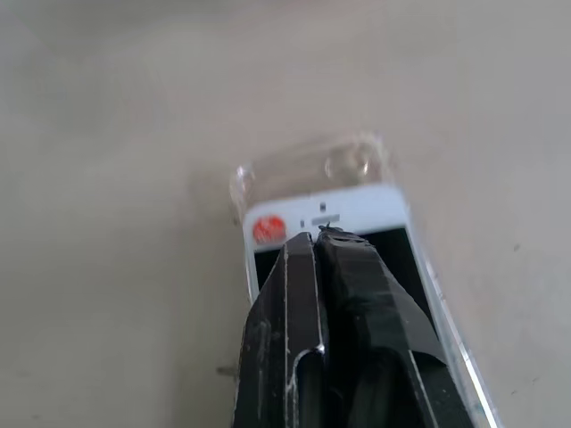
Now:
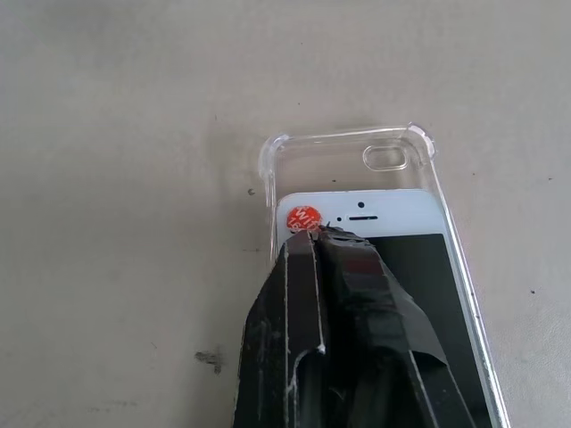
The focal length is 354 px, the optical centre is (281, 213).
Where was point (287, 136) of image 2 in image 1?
[252, 162]
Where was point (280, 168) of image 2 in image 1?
[250, 193]
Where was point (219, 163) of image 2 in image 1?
[196, 199]
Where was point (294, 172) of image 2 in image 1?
[263, 194]
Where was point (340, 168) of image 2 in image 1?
[304, 182]
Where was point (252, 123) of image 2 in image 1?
[221, 158]
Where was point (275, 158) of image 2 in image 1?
[244, 185]
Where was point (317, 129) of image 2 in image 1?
[278, 152]
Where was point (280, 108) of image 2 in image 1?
[243, 140]
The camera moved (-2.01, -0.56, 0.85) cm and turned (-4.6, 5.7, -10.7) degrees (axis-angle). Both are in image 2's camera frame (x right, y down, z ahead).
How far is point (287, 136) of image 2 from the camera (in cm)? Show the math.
Same point in image 1: (252, 162)
Lens distortion: small
Corrected for the turn = (252, 162) rotated by (4.6, -5.7, 10.7) degrees = (229, 124)
Disparity in x = 229 - 287 = -58 px
Pixels from centre = 229 - 281 = -52 px
Depth = (focal length * move right - pixels from centre * move ahead) / disparity = (354 * (-2.01) - (-52) * 0.85) / (-58) = (-711.54 - (-44.2)) / (-58) = -667.34 / (-58) = 11.5 cm
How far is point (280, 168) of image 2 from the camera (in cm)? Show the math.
Same point in image 1: (250, 193)
Lens distortion: small
Corrected for the turn = (250, 193) rotated by (4.6, -5.7, 10.7) degrees = (221, 155)
Disparity in x = 221 - 280 = -59 px
Pixels from centre = 221 - 281 = -60 px
Depth = (focal length * move right - pixels from centre * move ahead) / disparity = (354 * (-2.01) - (-60) * 0.85) / (-59) = (-711.54 - (-51)) / (-59) = -660.54 / (-59) = 11.2 cm
